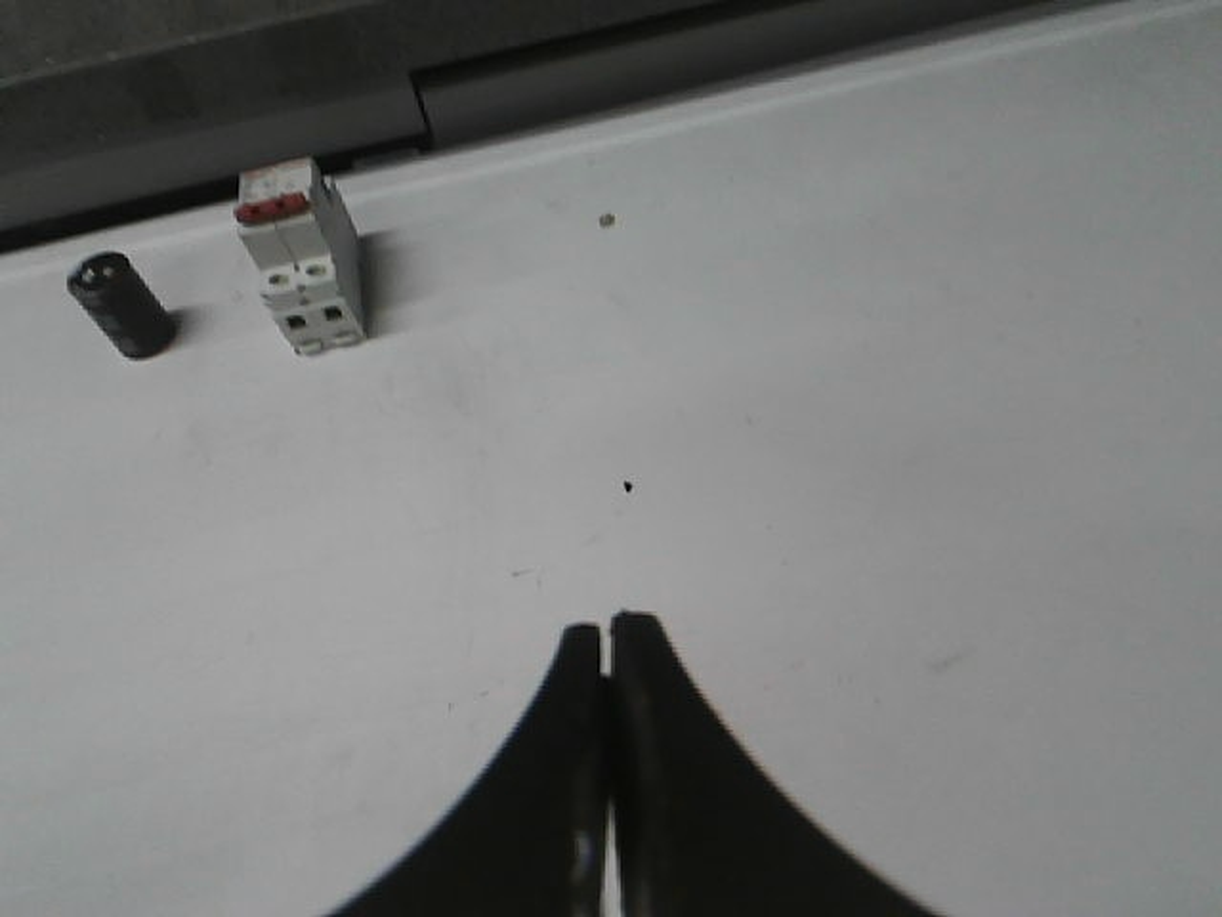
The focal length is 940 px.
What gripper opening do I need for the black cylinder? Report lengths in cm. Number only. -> 2.8
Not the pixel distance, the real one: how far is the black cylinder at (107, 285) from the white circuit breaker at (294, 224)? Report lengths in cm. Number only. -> 9.5
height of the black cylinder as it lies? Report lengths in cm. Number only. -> 5.2
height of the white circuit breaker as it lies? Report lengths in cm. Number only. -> 7.4
